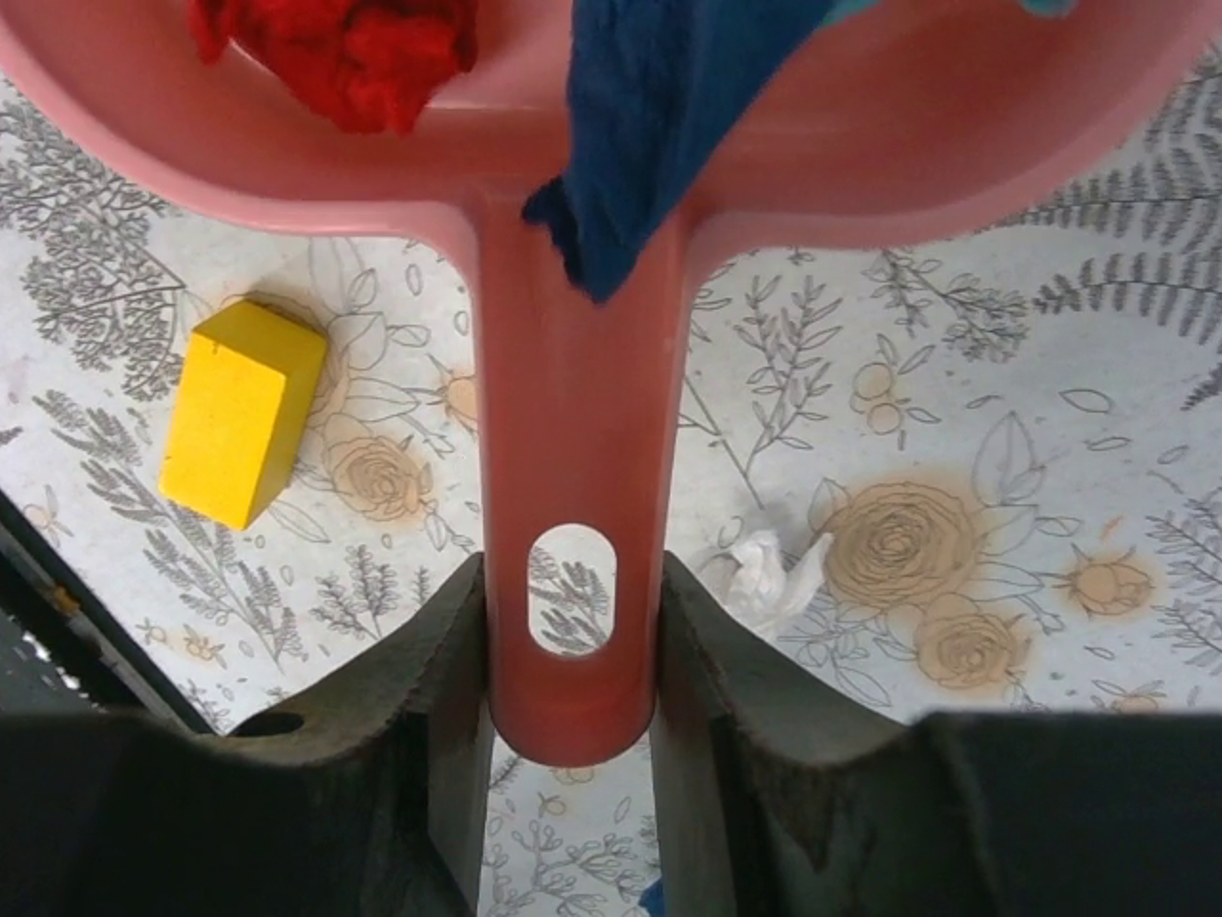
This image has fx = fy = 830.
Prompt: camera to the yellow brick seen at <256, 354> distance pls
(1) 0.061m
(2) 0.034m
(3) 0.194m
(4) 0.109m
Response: (3) 0.194m

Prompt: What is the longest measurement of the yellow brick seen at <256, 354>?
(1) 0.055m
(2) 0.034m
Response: (1) 0.055m

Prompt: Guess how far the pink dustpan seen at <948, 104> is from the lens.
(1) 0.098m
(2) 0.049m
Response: (1) 0.098m

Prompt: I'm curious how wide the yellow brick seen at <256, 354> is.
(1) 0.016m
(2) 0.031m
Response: (2) 0.031m

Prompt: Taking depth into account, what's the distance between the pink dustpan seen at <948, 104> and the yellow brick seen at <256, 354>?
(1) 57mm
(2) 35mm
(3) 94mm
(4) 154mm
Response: (4) 154mm

